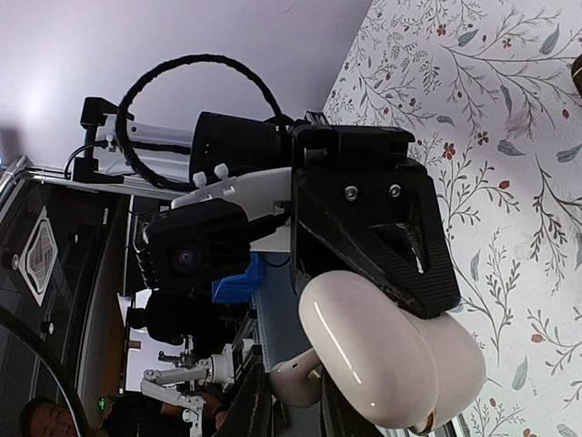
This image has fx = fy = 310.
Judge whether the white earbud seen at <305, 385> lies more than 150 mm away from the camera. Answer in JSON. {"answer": false}
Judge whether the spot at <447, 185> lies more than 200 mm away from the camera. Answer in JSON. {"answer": true}
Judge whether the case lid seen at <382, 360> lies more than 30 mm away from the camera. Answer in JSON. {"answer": true}
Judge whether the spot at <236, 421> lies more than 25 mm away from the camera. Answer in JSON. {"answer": true}
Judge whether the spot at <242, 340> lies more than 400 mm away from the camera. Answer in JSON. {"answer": true}
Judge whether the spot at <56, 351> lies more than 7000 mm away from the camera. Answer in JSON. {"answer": false}
